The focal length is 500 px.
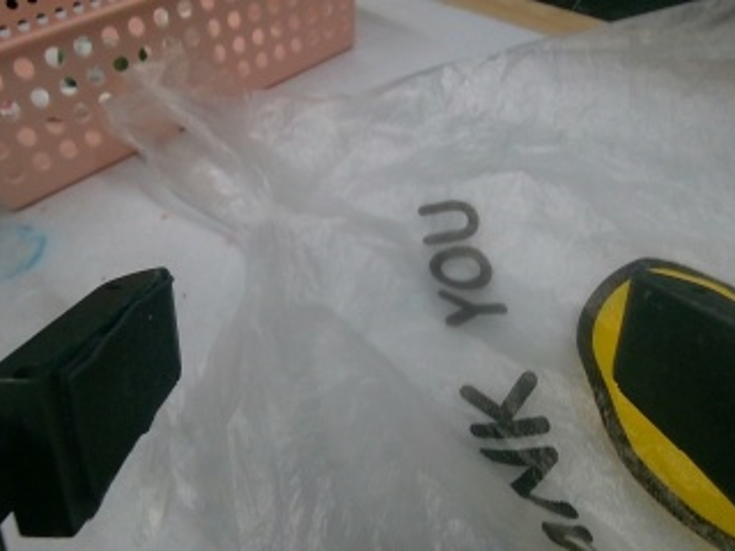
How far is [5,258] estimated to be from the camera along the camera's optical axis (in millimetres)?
246

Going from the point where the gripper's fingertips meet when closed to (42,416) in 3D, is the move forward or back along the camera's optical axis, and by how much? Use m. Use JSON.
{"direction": "back", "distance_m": 0.054}

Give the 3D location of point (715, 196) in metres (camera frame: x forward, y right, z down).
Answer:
(0.237, 0.164, -0.037)

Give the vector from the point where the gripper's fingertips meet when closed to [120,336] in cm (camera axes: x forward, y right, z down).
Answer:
(-3.9, -4.3, 0.3)

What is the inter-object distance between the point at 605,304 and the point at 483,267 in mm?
52

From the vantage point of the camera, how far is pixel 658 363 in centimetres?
8.6

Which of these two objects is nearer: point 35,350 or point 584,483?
point 35,350

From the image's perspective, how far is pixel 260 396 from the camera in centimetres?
19.0

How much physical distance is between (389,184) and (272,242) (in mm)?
71

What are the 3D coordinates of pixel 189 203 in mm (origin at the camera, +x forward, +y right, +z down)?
(267, -96, -39)

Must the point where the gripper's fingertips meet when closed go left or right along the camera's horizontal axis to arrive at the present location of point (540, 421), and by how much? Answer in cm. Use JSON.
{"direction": "right", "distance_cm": 5.5}

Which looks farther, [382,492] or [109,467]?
[382,492]

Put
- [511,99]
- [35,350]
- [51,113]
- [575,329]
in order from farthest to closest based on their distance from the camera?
[511,99], [51,113], [575,329], [35,350]

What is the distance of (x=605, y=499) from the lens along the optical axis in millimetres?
158

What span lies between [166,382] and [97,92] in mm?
237

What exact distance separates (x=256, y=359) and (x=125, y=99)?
176mm

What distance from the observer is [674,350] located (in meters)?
0.083

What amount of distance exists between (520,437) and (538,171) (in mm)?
149

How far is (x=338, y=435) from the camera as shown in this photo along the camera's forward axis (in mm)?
178

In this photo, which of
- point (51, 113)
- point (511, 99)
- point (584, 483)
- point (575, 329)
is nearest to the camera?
point (584, 483)

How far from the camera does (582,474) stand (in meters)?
0.163

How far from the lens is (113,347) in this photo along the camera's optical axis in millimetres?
71

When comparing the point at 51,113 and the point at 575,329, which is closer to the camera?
the point at 575,329

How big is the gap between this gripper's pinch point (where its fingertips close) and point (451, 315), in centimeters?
10.1

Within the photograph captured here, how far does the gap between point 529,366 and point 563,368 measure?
0.042ft

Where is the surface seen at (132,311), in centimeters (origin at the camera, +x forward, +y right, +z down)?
(7.7, -3.7, 0.6)

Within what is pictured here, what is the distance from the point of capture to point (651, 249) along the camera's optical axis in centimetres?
22.5
